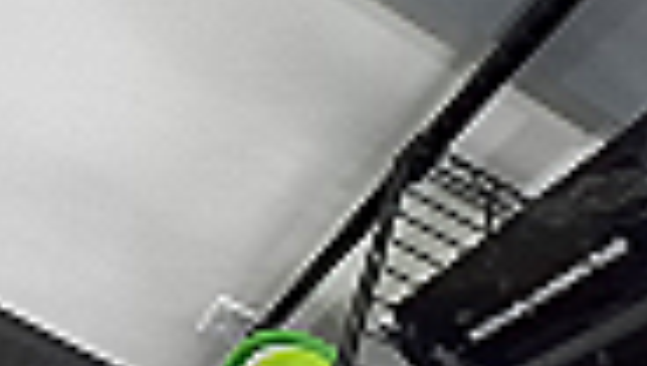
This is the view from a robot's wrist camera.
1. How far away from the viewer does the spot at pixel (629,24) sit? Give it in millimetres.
Approximately 463 millimetres.
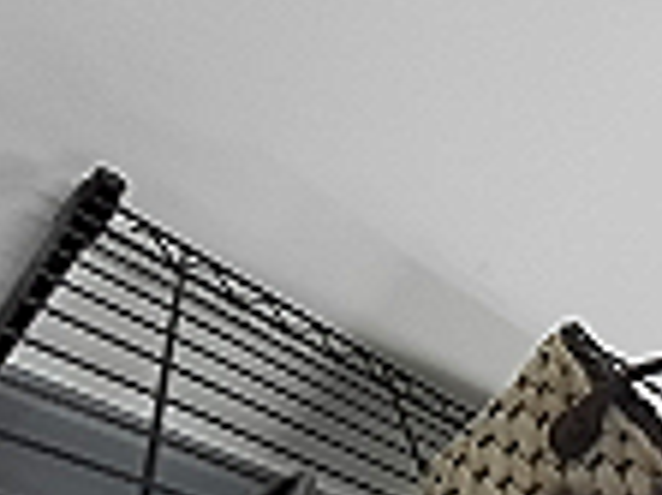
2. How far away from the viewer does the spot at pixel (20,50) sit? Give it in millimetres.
Approximately 431 millimetres.
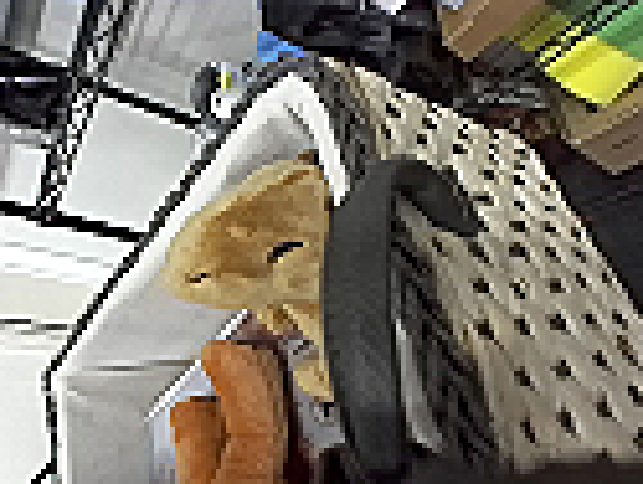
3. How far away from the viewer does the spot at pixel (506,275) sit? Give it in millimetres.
Approximately 171 millimetres.
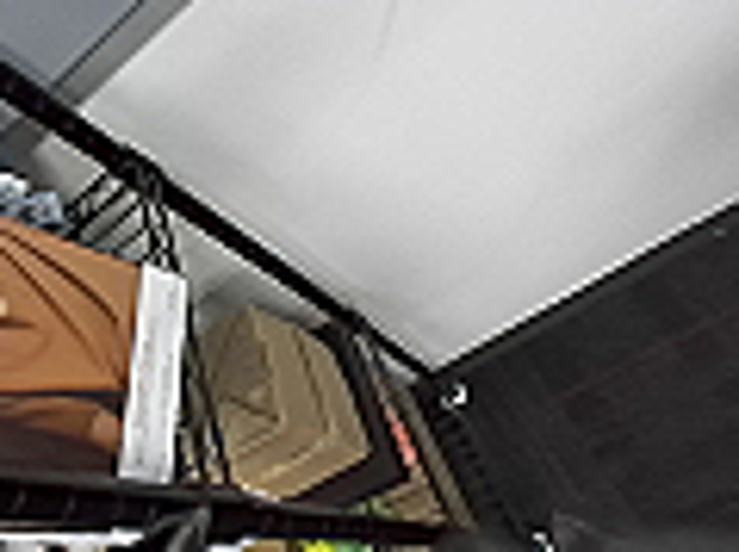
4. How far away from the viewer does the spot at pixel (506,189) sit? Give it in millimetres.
Approximately 638 millimetres.
